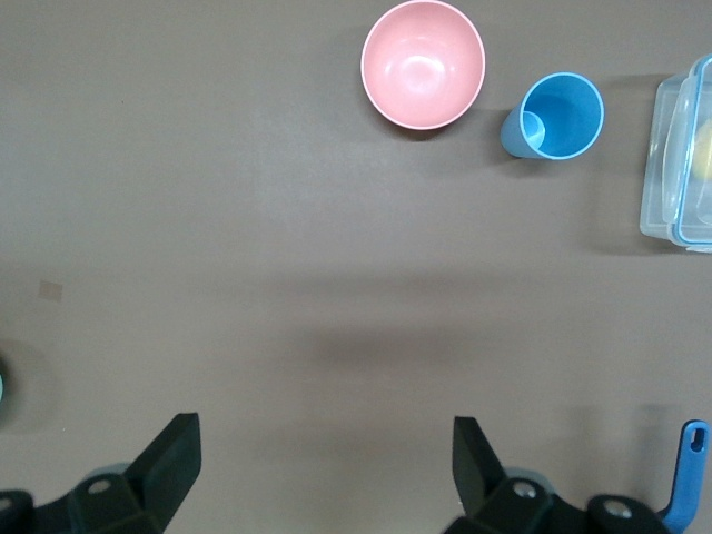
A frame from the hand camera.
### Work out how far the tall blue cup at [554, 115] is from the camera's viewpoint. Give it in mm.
488 mm.

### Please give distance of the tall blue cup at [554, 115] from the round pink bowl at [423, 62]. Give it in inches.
6.4 in.

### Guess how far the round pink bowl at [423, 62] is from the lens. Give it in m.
0.498 m.

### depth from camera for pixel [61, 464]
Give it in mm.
590 mm.

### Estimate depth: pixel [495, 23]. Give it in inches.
19.9 in.

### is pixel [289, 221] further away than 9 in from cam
Yes.

